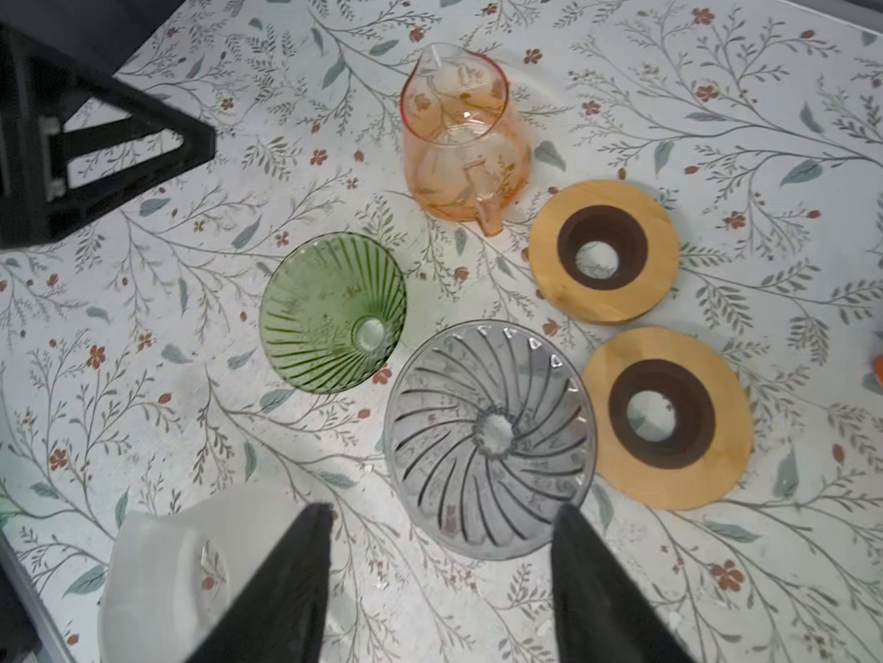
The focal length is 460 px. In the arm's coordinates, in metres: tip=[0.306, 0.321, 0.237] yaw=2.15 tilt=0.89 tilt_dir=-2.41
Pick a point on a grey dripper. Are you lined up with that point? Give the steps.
Grey dripper: at (489, 435)
Going straight down, the gripper lands at: (498, 494)
Gap right in the image ~ -0.004 m
Gap up in the image ~ 0.035 m
Image right, in the arm's axes = (cos(yaw), sin(yaw)) = (cos(2.15), sin(2.15)) = (-0.547, 0.837)
Image up, in the arm's axes = (-sin(yaw), cos(yaw)) = (-0.837, -0.547)
Move = gap right * image right + gap up * image up = -0.004 * (-0.547, 0.837) + 0.035 * (-0.837, -0.547) = (-0.027, -0.022) m
Target = tip + move = (0.306, 0.321) + (-0.027, -0.022) = (0.279, 0.299) m
Length of the move = sqrt((-0.027)**2 + (-0.022)**2) = 0.035 m
Lined up (within 0.02 m)? 0.035 >= 0.02, so no
